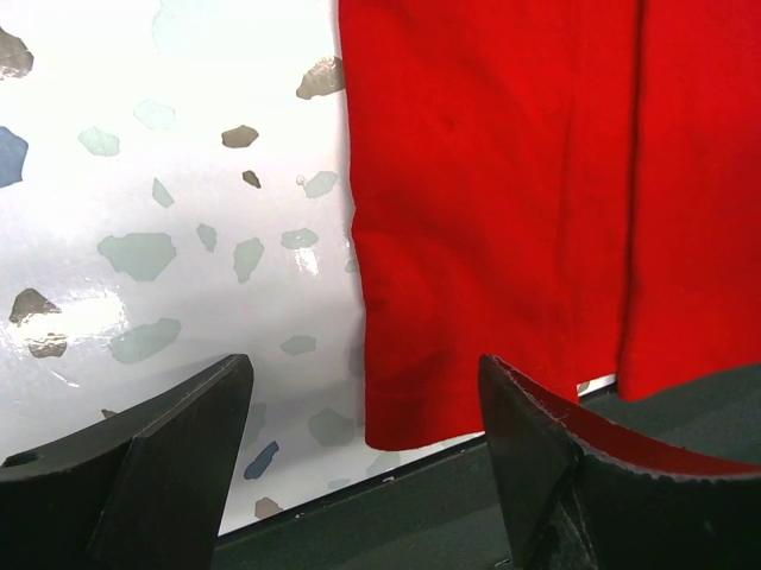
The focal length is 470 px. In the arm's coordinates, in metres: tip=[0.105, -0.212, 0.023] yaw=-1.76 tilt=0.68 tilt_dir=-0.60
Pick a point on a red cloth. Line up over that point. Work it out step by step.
Red cloth: pixel (555, 154)
Spot straight below the gripper: (350, 349)
Gap right in the image ≈ 0.078 m
Gap up in the image ≈ 0.067 m
Image right, in the arm's axes = (cos(yaw), sin(yaw)) = (cos(-1.76), sin(-1.76)) = (-0.188, -0.982)
Image up, in the arm's axes = (-sin(yaw), cos(yaw)) = (0.982, -0.188)
Move = gap right × image right + gap up × image up = 0.078 × (-0.188, -0.982) + 0.067 × (0.982, -0.188) = (0.051, -0.089) m
New position = tip + move = (0.105, -0.212) + (0.051, -0.089) = (0.156, -0.301) m
Length of the move = √(0.051² + (-0.089)²) = 0.103 m
Already lined up (within 0.02 m)? 0.103 ≥ 0.02, so no
